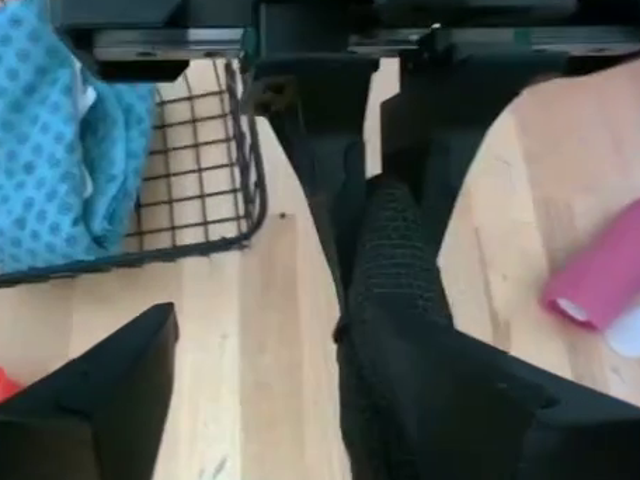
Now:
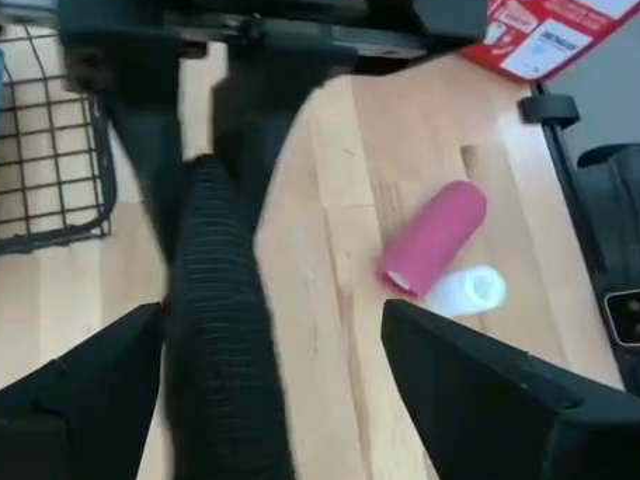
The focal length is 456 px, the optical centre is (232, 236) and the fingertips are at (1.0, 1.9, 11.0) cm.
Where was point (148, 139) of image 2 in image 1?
[328, 160]
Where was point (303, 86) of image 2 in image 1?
[498, 94]
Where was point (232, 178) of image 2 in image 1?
[415, 198]
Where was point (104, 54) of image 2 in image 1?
[293, 81]
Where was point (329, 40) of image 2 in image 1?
[525, 44]
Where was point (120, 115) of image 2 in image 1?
[292, 136]
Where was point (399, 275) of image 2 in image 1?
[571, 304]
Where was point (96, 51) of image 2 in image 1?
[285, 79]
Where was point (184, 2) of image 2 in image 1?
[370, 22]
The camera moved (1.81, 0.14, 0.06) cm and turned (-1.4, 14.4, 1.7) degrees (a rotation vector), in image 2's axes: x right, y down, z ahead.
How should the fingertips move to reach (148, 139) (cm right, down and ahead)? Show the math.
Same point in image 1: (328, 160)
Lens distortion: small
Without the rotation = (328, 160) rotated by (1.4, -14.4, -1.7) degrees = (210, 149)
Shift in x = 210 − 148 = 62 px
Pixels from centre = 210 − 232 = -22 px
Depth = (focal length × move right − pixels from centre × move ahead) / shift = (456 × 1.81 − (-22) × 0.06) / 62 = (825.36 − (-1.32)) / 62 = 826.68 / 62 = 13.3 cm
Right of the camera = (x − centre x) × depth / focal length = (148 − 232) × 13.3 / 456 = -2.5 cm
Down from the camera = (y − centre y) × depth / focal length = (139 − 236) × 13.3 / 456 = -2.8 cm
From the fingertips = (right, down, depth) − fingertips = (-2.5, -2.8, 13.3) − (1.0, 1.9, 11.0) = (-3.5, -4.7, 2.3) cm
Would closing now pinch that exact spot? no
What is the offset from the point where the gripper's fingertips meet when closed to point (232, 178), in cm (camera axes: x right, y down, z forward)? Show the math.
Same point in image 1: (415, 198)
Lens distortion: small
Without the rotation = (415, 198) rotated by (1.4, -14.4, -1.7) degrees = (291, 186)
Shift in x = 291 − 232 = 59 px
Pixels from centre = 291 − 232 = 59 px
Depth = (focal length × move right − pixels from centre × move ahead) / shift = (456 × 1.81 − 59 × 0.06) / 59 = (825.36 − 3.54) / 59 = 821.82 / 59 = 13.9 cm
Right of the camera = (x − centre x) × depth / focal length = (232 − 232) × 13.9 / 456 = 0.0 cm
Down from the camera = (y − centre y) × depth / focal length = (178 − 236) × 13.9 / 456 = -1.8 cm
From the fingertips = (right, down, depth) − fingertips = (0.0, -1.8, 13.9) − (1.0, 1.9, 11.0) = (-1.0, -3.7, 2.9) cm
Would closing now pinch that exact spot? no
